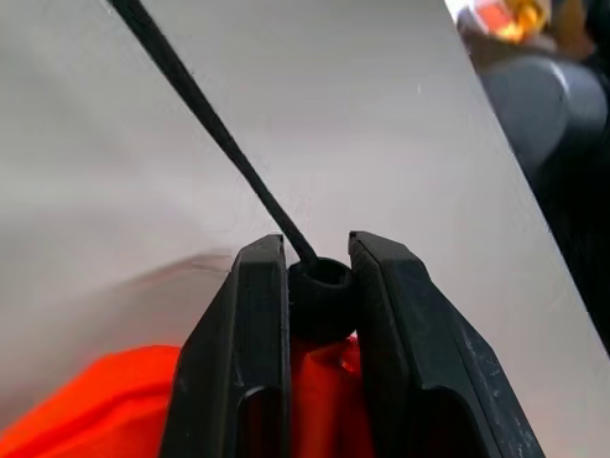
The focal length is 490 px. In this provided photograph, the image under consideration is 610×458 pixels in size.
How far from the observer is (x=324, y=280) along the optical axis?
9.3 cm

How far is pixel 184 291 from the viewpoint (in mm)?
102

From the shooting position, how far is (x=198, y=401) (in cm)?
6.1

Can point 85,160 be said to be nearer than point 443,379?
No

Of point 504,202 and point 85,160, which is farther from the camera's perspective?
point 504,202

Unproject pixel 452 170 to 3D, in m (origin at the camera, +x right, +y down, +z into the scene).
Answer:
(0.042, -0.017, 0.143)

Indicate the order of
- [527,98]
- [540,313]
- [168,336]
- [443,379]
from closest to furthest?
[443,379]
[168,336]
[540,313]
[527,98]

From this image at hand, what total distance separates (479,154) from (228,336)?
0.362ft

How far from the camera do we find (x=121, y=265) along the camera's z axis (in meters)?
0.10

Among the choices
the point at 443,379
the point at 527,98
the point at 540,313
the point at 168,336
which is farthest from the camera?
the point at 527,98

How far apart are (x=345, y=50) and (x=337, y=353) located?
0.10 metres

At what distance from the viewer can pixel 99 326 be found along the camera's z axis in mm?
93

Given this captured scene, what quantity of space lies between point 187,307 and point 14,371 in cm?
3.3

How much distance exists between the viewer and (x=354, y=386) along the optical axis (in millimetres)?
85

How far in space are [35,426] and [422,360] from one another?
0.204 ft

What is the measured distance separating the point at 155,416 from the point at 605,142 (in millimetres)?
351

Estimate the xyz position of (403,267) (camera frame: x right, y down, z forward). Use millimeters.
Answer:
(16, 6, 80)

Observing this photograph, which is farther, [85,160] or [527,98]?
[527,98]

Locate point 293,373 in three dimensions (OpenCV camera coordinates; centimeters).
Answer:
(-0.2, 2.5, 8.7)

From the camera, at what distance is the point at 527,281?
0.441 feet

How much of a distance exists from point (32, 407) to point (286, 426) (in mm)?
48

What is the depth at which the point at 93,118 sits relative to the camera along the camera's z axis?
0.379ft

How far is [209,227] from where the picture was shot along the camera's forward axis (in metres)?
0.11
